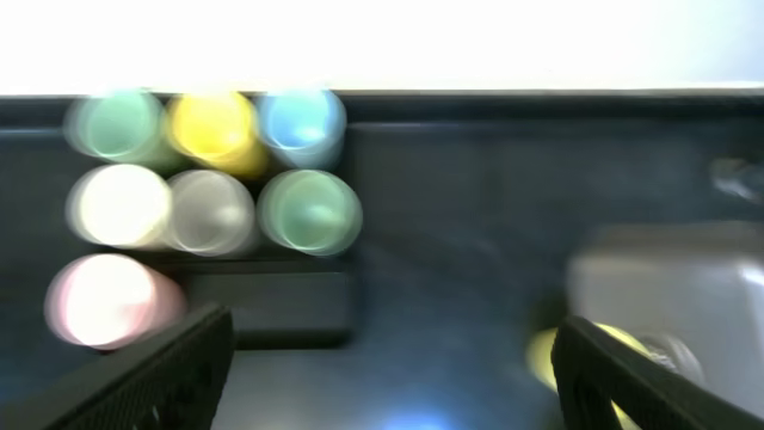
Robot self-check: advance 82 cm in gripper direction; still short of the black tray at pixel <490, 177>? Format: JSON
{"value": false}
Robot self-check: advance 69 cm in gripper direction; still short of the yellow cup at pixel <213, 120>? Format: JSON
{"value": false}
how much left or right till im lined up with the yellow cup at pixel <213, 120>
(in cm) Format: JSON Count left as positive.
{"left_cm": 17.2}
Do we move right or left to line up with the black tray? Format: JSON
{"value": "right"}
